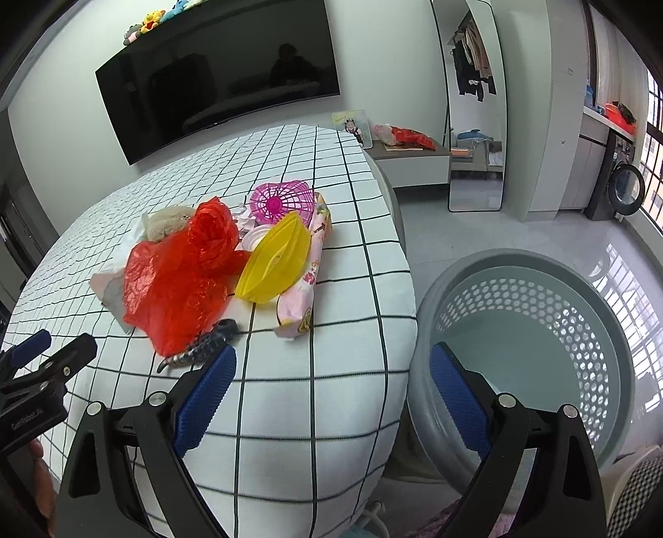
[request] Is the spot at pixel [347, 327] nearer the camera than the spot at pixel [149, 136] is? (Y/N)
[reply] Y
[request] The spot at pixel [202, 450] is how far from the camera? Round it.
[reply] By my estimate, the spot at pixel [202, 450] is 12 centimeters from the camera.
[request] Say the depth of the spot at pixel [338, 107]. Round it.
[reply] The distance between the lens and the spot at pixel [338, 107] is 118 centimeters.
[request] Which is the closer of the two, the spot at pixel [514, 253] or the spot at pixel [527, 234]?
[reply] Comparing how far the spot at pixel [514, 253] and the spot at pixel [527, 234] are from the camera, the nearer is the spot at pixel [514, 253].
